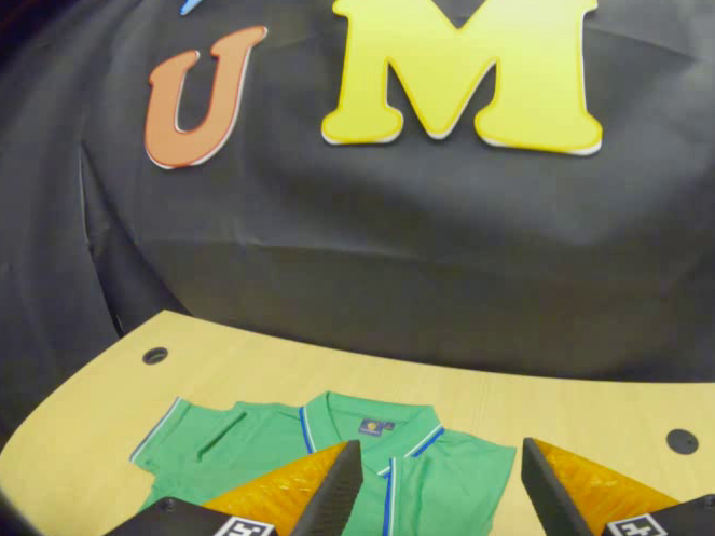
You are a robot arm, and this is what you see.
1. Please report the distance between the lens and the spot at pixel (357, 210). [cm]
approx. 45.9 cm
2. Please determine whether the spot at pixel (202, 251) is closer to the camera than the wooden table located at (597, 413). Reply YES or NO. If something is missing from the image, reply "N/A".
NO
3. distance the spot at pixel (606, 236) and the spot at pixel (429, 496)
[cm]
approx. 39.3 cm
